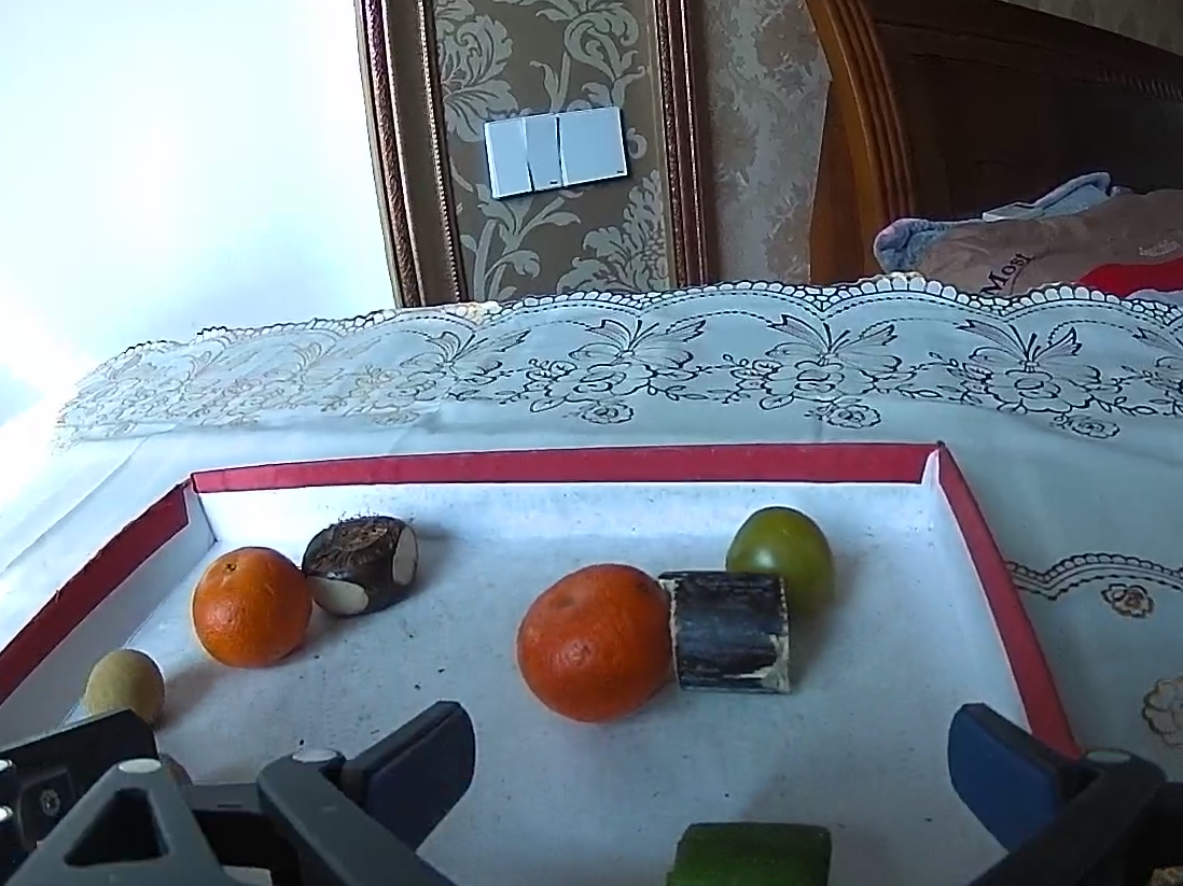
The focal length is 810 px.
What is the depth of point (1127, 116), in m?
1.455
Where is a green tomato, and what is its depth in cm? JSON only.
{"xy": [779, 540], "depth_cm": 23.5}
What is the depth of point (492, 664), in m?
0.239
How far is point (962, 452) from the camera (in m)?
0.340
